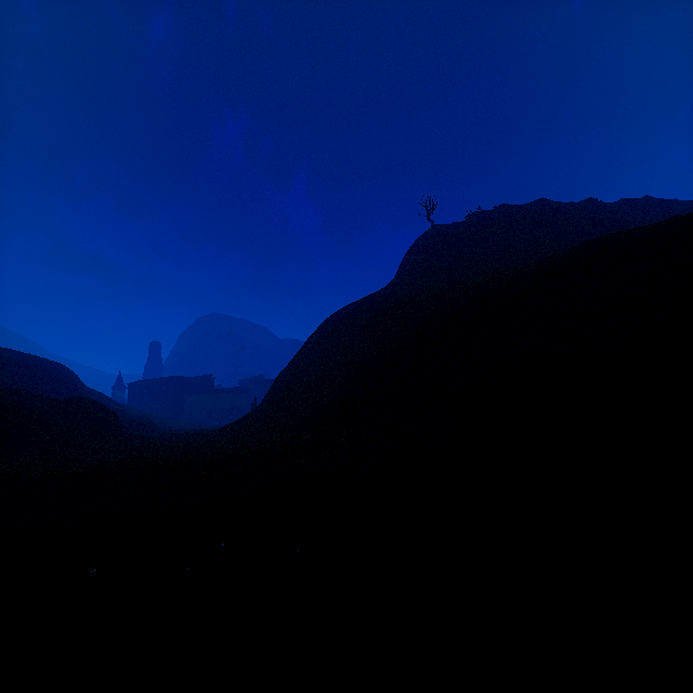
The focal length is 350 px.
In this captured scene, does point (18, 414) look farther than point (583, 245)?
Yes

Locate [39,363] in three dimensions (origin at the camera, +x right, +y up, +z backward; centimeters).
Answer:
(-3668, -201, -4141)

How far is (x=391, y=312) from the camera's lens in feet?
77.6

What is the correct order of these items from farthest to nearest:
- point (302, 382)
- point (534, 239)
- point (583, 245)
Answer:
point (534, 239), point (302, 382), point (583, 245)

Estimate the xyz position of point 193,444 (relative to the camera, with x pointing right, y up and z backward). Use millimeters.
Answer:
(-9148, -5851, -20688)

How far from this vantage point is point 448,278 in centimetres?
2647

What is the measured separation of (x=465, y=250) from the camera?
107 ft

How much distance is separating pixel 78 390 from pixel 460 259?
45.1m

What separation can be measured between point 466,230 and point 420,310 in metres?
20.1

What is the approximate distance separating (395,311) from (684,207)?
37.5 meters

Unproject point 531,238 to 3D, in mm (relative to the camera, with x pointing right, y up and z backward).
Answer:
(16542, 9654, -31047)

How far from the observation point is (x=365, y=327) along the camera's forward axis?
81.7 ft

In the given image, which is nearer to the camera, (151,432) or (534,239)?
(534,239)

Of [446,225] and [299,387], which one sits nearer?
[299,387]

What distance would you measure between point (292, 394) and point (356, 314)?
8753 millimetres

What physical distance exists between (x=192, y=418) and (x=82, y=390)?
3644 centimetres

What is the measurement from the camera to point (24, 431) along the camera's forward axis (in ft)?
54.1

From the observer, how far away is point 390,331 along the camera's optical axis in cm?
2028

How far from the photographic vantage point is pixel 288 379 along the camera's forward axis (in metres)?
28.0

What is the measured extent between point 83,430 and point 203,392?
58030 mm

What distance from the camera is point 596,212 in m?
33.5

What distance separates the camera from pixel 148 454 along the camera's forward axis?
1600 cm

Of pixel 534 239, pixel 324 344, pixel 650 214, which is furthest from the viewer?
pixel 650 214
